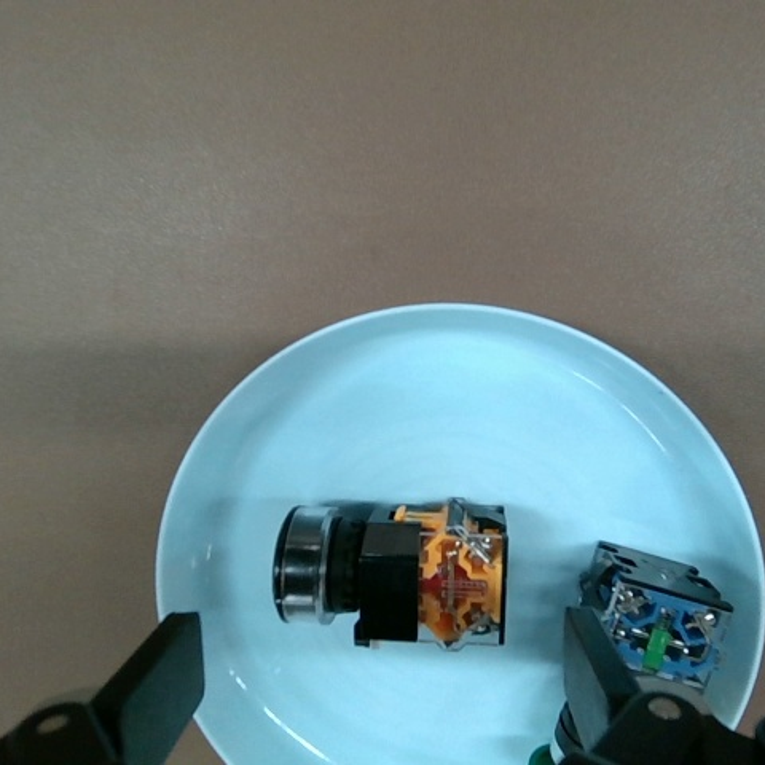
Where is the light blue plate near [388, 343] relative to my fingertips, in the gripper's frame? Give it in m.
0.001 metres left, then 0.074 metres up, then 0.033 metres forward
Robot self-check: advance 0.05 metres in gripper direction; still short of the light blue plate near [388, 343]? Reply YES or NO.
NO
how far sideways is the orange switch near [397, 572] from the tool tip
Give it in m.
0.002 metres right
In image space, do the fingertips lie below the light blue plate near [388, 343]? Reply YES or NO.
YES
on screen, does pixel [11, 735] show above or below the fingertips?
below
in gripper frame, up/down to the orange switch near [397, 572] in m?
0.009 metres up
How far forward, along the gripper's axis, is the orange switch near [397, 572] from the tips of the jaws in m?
0.012 metres
